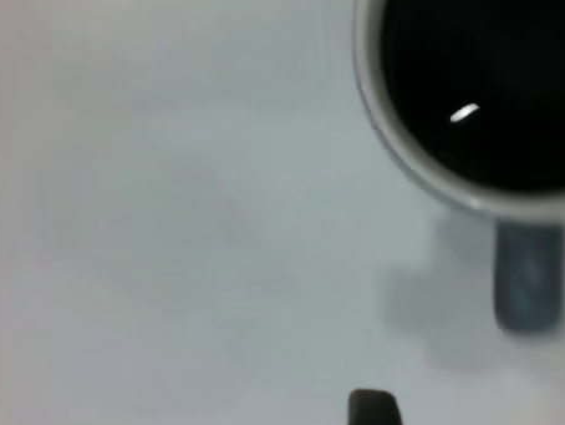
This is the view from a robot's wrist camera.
Give the depth of the spot at pixel (203, 212) relative to the camera. Answer in inches. Just the number.
11.9
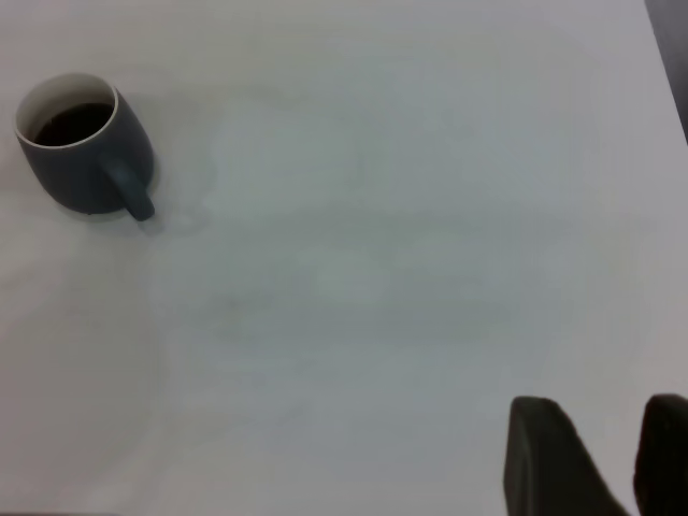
Give the depth of the spot at pixel (130, 43) relative to the camera. Answer in inches. Just the number.
25.8
